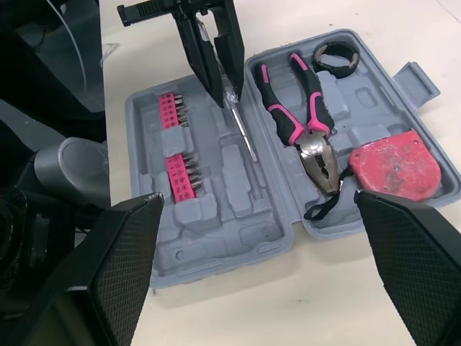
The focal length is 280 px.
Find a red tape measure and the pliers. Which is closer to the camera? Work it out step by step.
Red tape measure: pixel (395, 165), depth ~ 21.4 cm
Pliers: pixel (315, 150), depth ~ 23.7 cm
Compare the depths: 21.4 < 23.7
Answer: red tape measure
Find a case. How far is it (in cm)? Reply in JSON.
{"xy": [230, 245], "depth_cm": 22.1}
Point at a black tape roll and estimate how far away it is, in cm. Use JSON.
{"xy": [339, 68], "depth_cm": 27.4}
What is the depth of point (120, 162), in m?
0.287
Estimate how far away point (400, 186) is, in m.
0.205
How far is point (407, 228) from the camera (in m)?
0.071
